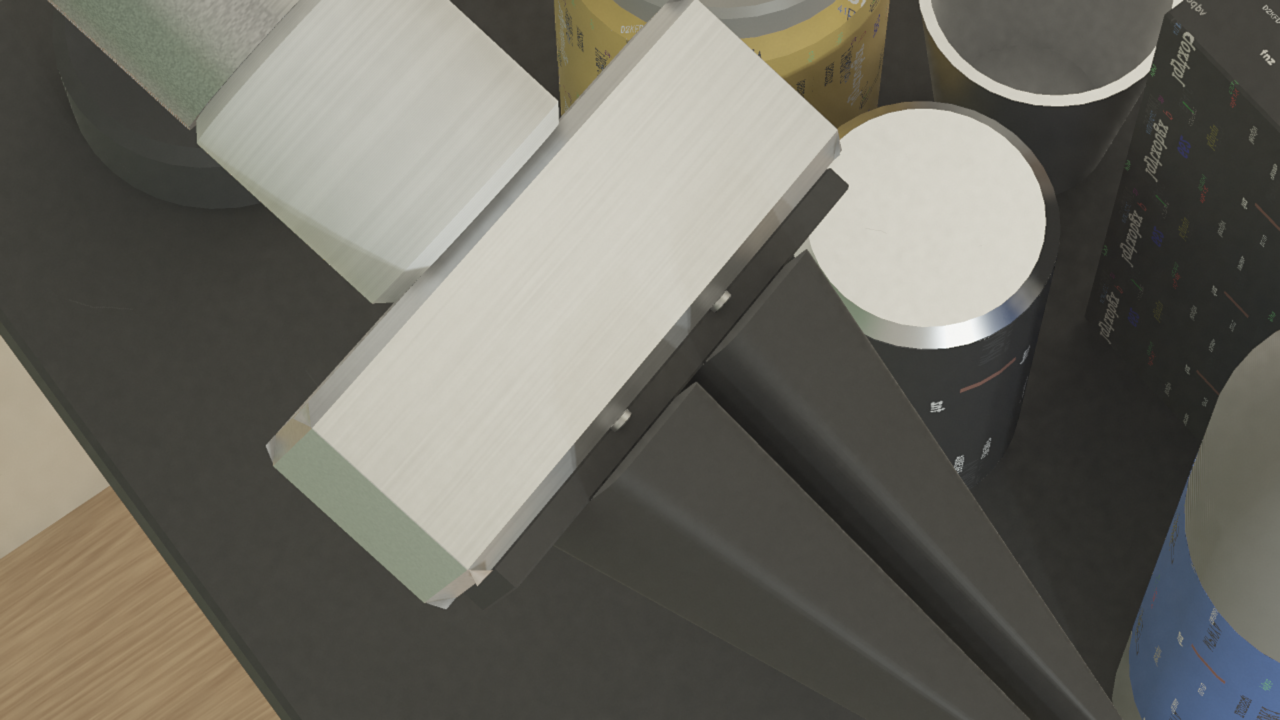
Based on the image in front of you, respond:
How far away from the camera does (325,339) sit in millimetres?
1019

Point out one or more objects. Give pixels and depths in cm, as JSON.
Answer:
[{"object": "cup", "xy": [1046, 65], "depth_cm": 104.4}]

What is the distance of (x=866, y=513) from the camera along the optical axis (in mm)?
720

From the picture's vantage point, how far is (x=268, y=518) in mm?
1000

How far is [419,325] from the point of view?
27.25 inches

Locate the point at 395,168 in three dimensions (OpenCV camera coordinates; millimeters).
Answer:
(-46, -36, 691)

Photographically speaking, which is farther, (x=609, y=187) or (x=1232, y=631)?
(x=1232, y=631)

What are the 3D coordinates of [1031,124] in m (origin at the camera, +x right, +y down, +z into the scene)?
(0.102, -0.062, 0.970)

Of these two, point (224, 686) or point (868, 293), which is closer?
point (868, 293)

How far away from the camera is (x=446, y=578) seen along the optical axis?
689 millimetres

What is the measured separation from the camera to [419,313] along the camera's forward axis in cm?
69.3

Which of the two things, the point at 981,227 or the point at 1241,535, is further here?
the point at 981,227

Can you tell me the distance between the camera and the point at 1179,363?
0.98 metres

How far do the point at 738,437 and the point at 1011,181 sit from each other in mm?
220

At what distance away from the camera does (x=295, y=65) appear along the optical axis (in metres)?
0.69

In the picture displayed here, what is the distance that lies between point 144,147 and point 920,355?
0.24 meters

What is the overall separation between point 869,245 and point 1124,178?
0.258 feet

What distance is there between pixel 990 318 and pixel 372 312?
206 millimetres
